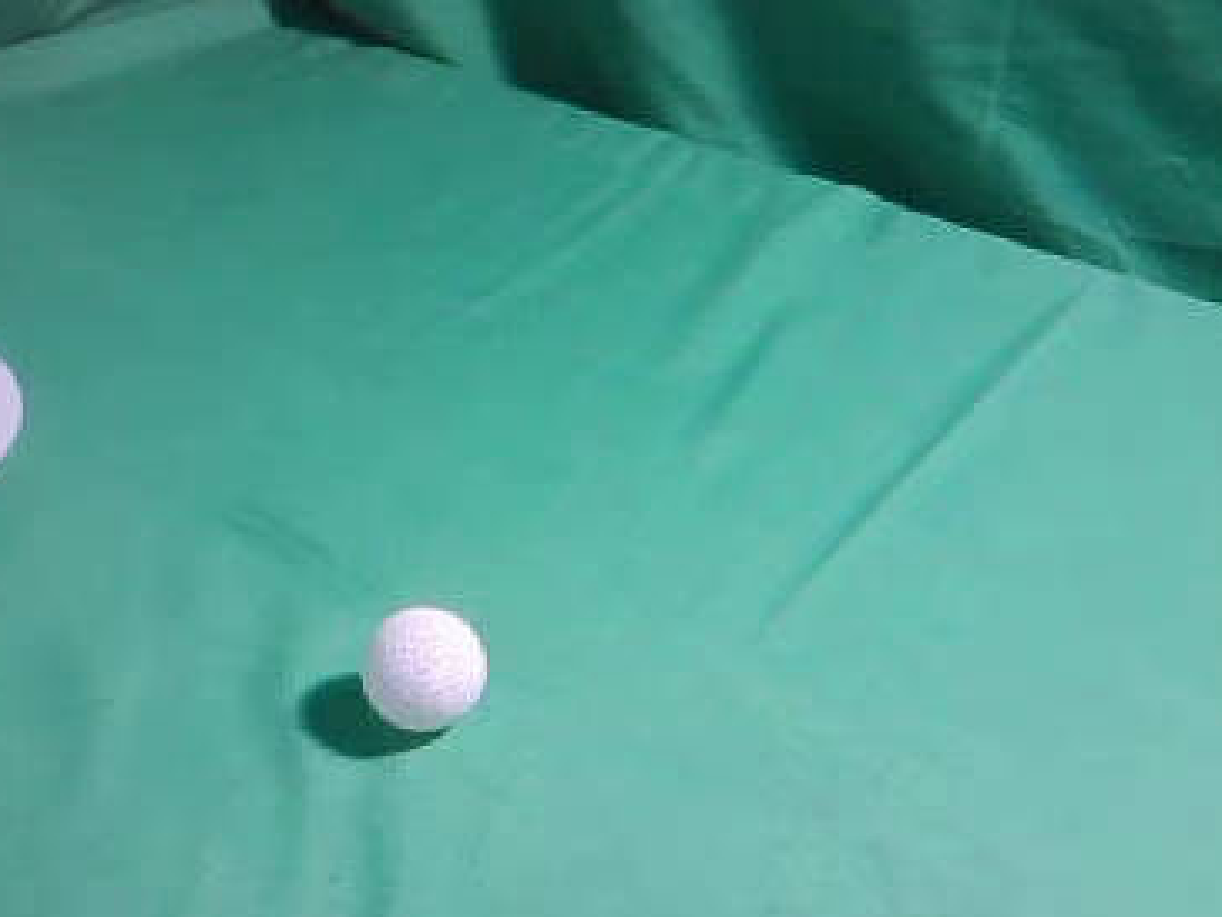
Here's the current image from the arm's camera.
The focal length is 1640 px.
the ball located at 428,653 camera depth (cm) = 52.3
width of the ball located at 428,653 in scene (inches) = 1.5
